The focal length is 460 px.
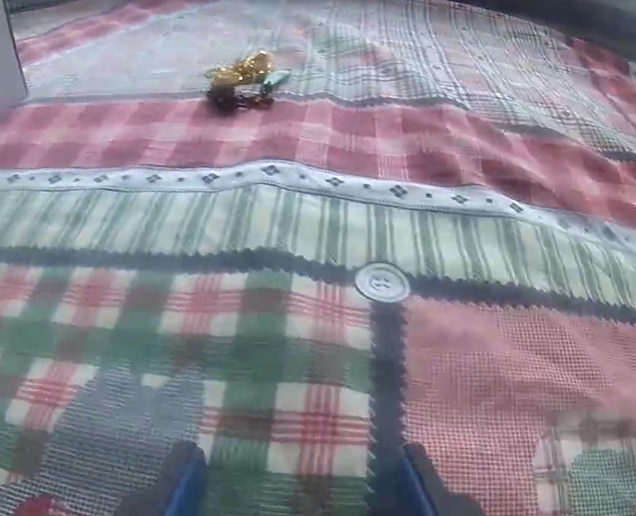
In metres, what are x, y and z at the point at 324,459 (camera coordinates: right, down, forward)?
(0.003, 0.070, 0.151)

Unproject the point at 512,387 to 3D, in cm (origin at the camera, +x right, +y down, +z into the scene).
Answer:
(8.3, 5.2, 17.8)

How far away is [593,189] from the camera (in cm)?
29.3

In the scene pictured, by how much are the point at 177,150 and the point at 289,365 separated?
0.168 metres

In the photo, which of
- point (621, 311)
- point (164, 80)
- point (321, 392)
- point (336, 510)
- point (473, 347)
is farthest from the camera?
point (164, 80)

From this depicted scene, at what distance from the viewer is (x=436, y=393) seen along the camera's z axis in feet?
0.570

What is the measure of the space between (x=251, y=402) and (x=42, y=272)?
0.419 ft

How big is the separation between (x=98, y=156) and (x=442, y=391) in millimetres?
244

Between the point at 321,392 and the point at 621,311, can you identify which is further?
the point at 621,311

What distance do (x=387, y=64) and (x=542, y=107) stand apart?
0.145 metres

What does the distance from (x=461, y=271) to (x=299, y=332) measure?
8.8 centimetres

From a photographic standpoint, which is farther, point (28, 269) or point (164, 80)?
point (164, 80)

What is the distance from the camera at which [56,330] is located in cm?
17.9

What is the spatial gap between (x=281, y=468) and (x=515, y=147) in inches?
10.81

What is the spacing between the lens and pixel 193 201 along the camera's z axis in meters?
0.240

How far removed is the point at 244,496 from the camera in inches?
5.51

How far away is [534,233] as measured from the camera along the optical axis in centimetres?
24.7

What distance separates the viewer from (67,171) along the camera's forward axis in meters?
0.259

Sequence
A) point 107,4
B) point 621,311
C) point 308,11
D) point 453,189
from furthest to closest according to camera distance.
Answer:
point 107,4
point 308,11
point 453,189
point 621,311

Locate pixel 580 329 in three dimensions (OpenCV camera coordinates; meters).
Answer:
(0.132, 0.031, 0.203)

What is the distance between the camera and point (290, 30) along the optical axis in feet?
1.428

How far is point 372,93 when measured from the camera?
1.115ft

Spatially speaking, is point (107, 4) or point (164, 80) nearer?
point (164, 80)
